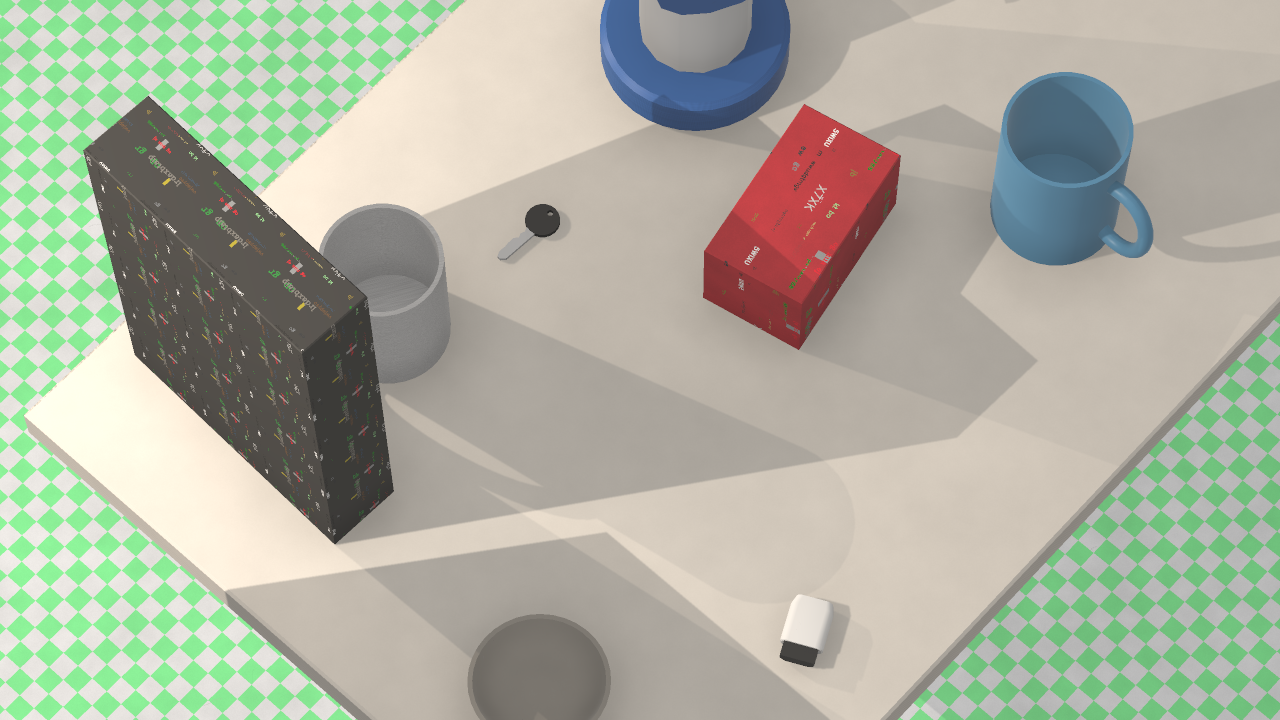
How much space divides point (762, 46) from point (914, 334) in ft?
0.71

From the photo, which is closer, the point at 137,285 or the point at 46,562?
the point at 137,285

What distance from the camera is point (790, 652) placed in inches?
105.97

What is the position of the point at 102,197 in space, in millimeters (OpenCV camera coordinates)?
(-316, -96, 2579)

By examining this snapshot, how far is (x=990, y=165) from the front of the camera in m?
2.85

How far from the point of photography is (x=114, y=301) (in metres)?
3.63

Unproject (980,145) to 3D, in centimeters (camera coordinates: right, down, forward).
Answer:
(22.2, -14.0, 285.2)

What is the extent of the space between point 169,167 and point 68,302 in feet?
3.68

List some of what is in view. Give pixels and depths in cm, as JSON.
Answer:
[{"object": "bowl", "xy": [539, 672], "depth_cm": 269.2}, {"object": "mug", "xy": [395, 284], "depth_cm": 280.6}]

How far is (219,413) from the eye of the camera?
2725mm

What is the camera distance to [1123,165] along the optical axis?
107.46 inches

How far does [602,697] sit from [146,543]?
951 mm

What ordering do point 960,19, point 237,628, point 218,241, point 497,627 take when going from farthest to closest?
point 237,628
point 960,19
point 497,627
point 218,241

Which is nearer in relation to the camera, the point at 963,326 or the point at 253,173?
the point at 963,326

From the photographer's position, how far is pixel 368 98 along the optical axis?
2.87 m

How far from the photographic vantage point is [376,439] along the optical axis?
266.3 centimetres

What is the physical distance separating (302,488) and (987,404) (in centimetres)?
43.8

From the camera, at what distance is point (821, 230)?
9.022 ft
